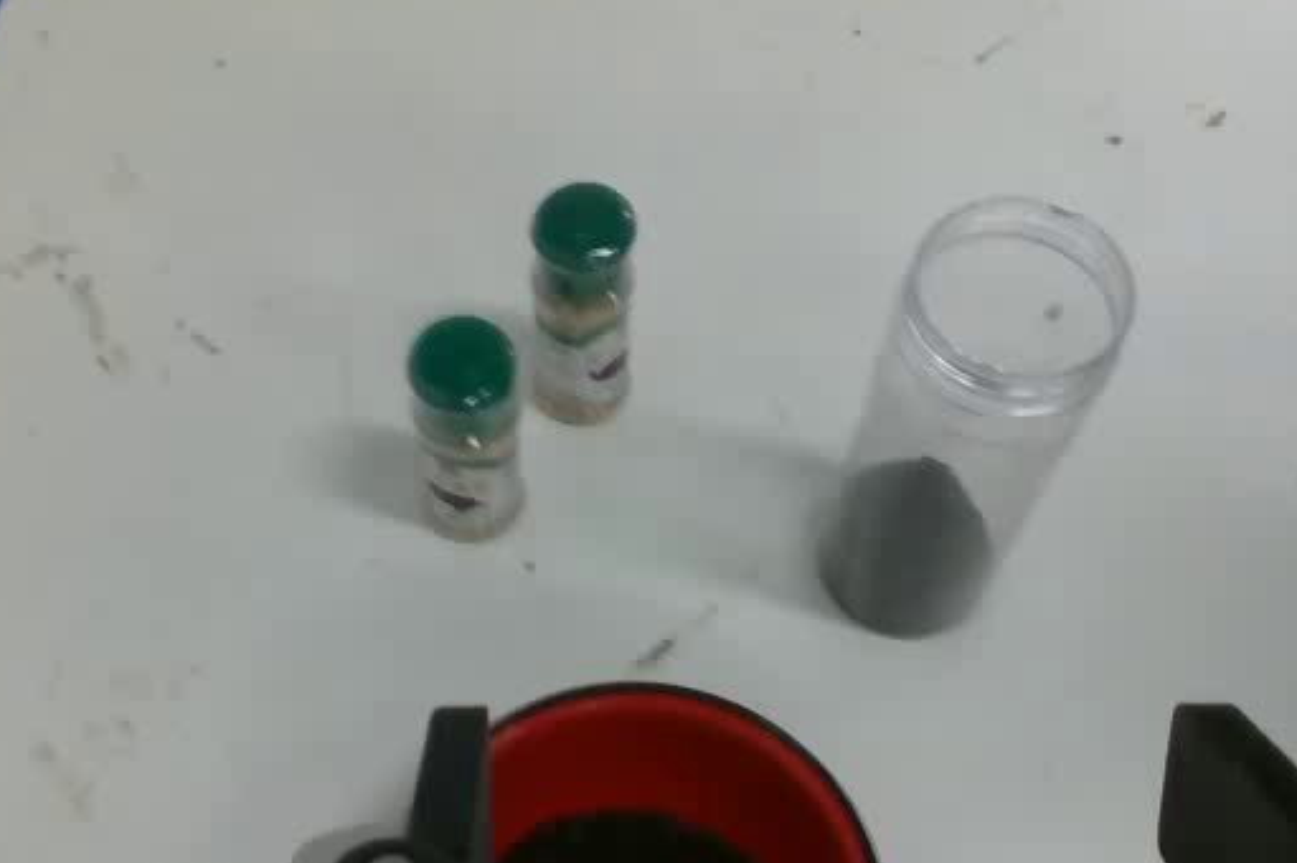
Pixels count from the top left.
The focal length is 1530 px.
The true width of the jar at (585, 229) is 3.3 centimetres.
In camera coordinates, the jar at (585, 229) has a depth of 52.7 centimetres.
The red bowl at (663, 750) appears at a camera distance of 51.2 centimetres.
